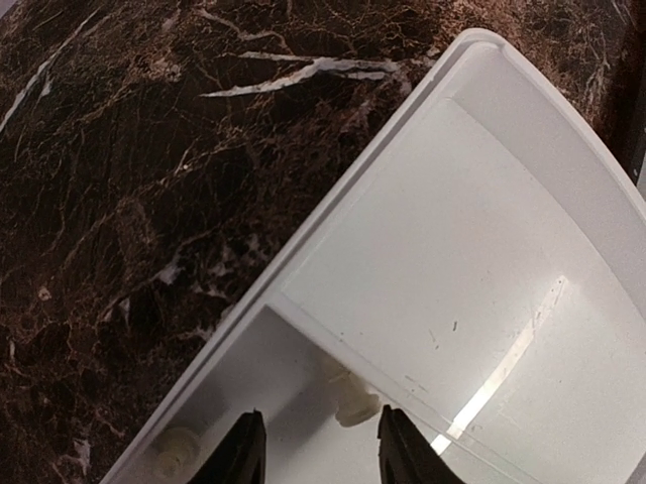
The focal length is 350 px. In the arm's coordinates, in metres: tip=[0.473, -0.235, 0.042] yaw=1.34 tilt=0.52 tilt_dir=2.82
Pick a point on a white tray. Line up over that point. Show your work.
White tray: at (467, 269)
Going straight down, the gripper lands at: (319, 404)
Offset right in the image ~ 0.055 m
Offset up in the image ~ 0.046 m
Image right, in the arm's axes = (cos(yaw), sin(yaw)) = (cos(1.34), sin(1.34)) = (0.229, 0.973)
Image up, in the arm's axes = (-sin(yaw), cos(yaw)) = (-0.973, 0.229)
Move = offset right * image right + offset up * image up = 0.055 * (0.229, 0.973) + 0.046 * (-0.973, 0.229) = (-0.032, 0.064) m
Target = tip + move = (0.473, -0.235) + (-0.032, 0.064) = (0.441, -0.171) m
Distance to move = sqrt((-0.032)**2 + 0.064**2) = 0.072 m
Already lined up (within 0.02 m)? 0.072 >= 0.02, so no
